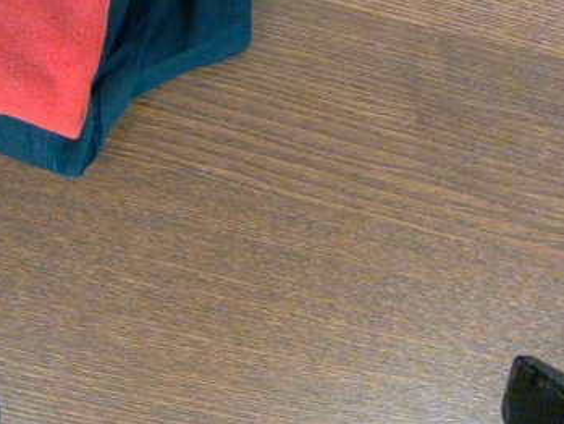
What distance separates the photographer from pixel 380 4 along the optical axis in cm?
27.6

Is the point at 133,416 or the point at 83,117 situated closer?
the point at 83,117

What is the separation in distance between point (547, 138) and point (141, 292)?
0.220 m

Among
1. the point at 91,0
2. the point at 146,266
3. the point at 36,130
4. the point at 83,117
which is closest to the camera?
the point at 91,0

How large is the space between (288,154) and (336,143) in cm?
2.5

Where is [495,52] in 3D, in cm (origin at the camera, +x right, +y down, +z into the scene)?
(11.2, -8.4, 28.0)

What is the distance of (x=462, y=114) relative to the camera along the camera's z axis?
274 mm

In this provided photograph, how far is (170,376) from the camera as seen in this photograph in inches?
9.62

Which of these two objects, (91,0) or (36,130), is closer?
(91,0)

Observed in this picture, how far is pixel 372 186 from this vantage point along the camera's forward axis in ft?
0.868

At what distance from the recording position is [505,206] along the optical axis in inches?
10.66

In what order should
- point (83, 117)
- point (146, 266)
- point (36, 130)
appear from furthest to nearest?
point (146, 266)
point (36, 130)
point (83, 117)

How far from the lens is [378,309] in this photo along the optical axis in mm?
258

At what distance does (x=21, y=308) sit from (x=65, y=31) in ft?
0.458

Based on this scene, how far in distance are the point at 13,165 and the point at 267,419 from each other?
17.2cm

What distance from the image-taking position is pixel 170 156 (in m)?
0.256

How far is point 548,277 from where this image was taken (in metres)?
0.269

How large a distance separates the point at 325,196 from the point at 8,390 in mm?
174

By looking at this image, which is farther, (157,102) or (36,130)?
(157,102)

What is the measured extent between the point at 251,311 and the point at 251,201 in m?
0.053

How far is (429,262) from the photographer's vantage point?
0.864ft

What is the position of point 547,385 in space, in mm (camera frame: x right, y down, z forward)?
(42, 28, 86)

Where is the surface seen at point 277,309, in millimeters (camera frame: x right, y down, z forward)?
(-3, 47, 253)
